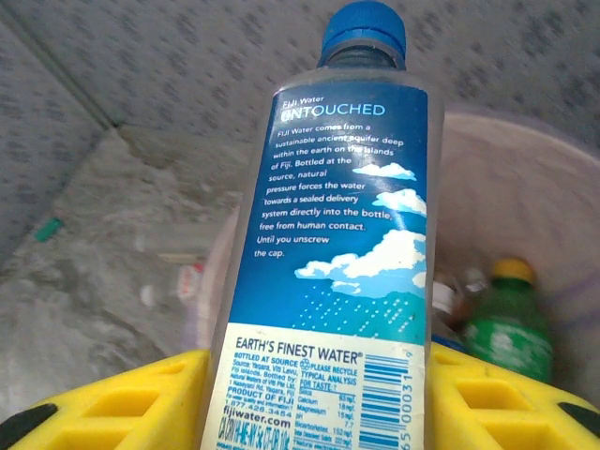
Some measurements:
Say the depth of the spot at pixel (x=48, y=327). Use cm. Somewhere near 60.7 centimetres.
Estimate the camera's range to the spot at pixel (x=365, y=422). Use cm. Depth: 6.5 centimetres.
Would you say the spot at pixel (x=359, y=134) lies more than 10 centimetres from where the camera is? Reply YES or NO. NO.
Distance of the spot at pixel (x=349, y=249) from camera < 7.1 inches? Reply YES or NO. YES.
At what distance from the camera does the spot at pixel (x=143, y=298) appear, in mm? Depth: 590 millimetres.
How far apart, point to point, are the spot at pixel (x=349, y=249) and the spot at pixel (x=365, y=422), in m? It's about 0.032 metres.
